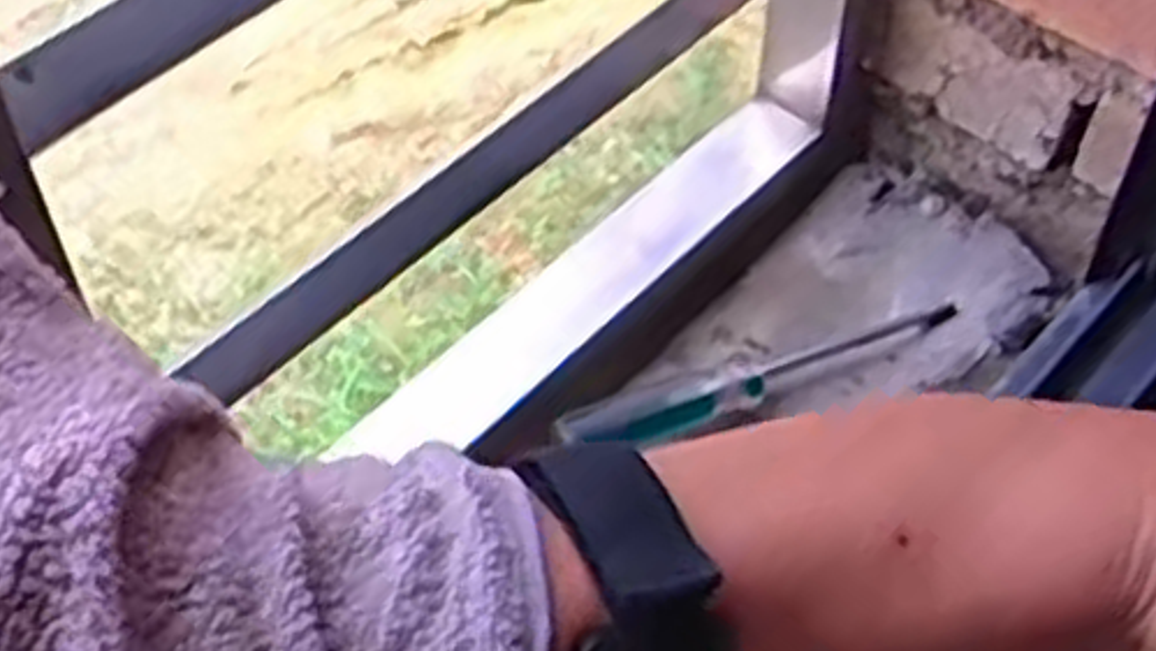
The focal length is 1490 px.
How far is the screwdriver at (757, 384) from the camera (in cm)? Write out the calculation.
Edge pixels: (555, 432), (953, 316)
Actual span parallel to the image plane ≈ 16.4 cm
Span in the image = √((953 - 555)² + (432 - 316)²) = 415 px
Depth = focal length · actual span / span in the image = 1490 · 16.4 / 415 = 58.9 cm
